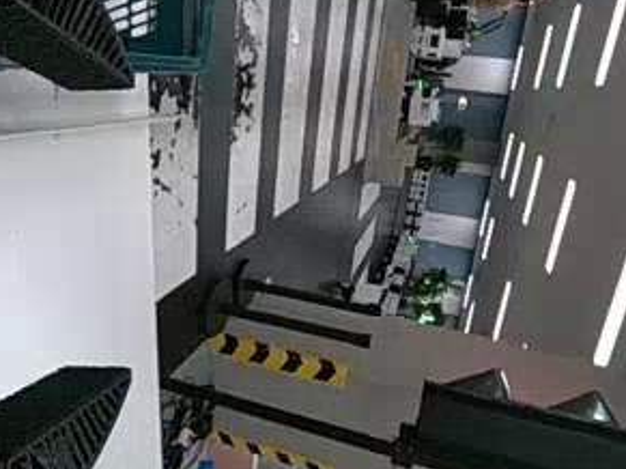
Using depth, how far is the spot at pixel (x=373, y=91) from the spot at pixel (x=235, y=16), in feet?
13.6
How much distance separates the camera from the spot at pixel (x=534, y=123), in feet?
30.2
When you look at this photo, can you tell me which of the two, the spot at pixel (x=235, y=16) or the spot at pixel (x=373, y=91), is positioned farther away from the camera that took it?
spot at pixel (x=373, y=91)
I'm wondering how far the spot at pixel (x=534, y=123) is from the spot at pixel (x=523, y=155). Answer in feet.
2.6
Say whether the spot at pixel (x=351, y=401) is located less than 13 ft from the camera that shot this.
Yep.
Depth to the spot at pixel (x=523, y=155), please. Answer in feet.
32.0
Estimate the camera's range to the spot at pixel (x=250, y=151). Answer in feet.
8.9
